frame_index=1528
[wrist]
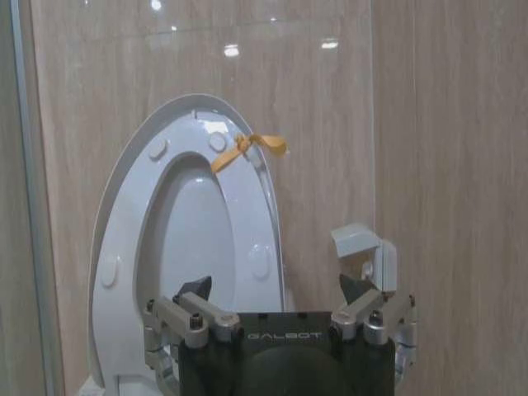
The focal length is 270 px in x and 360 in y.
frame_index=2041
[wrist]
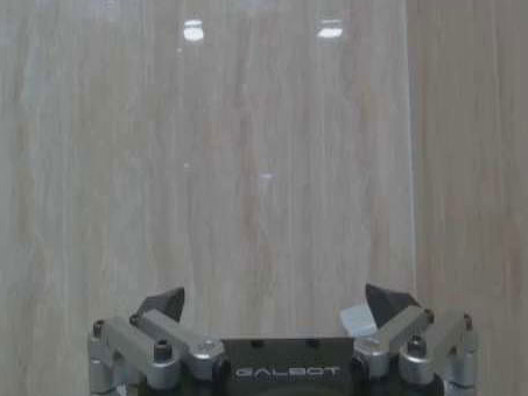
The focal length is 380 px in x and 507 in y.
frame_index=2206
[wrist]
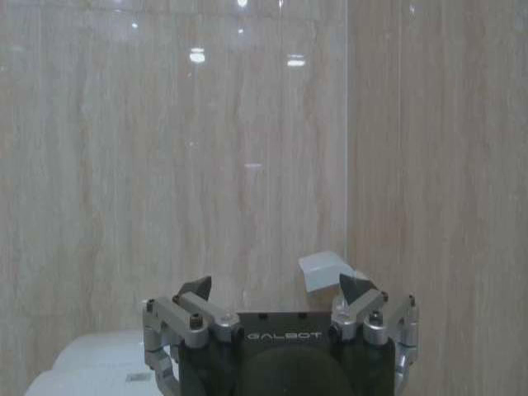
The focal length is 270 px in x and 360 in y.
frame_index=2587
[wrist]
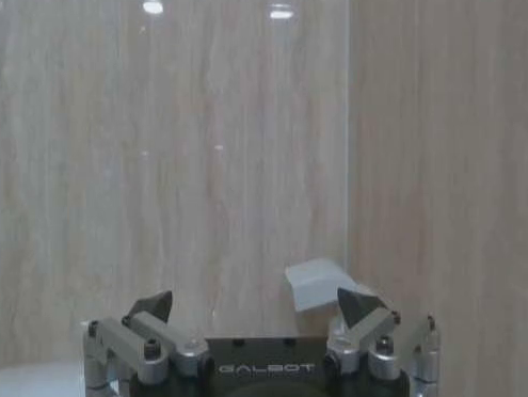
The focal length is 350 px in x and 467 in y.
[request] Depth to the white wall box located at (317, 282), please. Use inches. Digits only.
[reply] 23.9
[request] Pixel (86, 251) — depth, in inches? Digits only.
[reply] 26.6
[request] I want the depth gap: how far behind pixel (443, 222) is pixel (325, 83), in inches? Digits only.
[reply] 10.9
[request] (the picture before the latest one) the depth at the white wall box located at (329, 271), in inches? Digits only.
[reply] 23.7
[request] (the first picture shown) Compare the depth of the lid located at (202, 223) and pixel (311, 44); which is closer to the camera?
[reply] lid located at (202, 223)
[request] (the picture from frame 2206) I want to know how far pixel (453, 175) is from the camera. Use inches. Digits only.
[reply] 15.0
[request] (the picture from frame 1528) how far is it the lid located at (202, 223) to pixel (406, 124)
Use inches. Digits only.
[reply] 19.4
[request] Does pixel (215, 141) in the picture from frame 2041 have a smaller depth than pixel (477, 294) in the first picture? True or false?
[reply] False
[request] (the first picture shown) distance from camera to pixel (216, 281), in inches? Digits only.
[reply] 22.1
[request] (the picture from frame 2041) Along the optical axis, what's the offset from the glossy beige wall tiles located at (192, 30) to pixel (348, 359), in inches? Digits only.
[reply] -21.3
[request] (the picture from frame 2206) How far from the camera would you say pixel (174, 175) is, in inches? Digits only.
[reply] 27.6
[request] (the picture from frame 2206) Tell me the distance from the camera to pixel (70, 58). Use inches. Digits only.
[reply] 26.7
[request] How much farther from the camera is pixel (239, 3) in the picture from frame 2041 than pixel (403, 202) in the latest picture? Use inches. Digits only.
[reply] 5.1
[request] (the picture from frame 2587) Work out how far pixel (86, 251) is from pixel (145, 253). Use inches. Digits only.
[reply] 4.6
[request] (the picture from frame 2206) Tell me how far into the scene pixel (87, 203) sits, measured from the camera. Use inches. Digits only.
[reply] 27.0
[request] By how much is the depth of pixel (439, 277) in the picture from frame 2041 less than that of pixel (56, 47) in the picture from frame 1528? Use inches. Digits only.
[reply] 10.5
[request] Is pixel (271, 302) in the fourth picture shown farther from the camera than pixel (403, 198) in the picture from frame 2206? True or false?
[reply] True
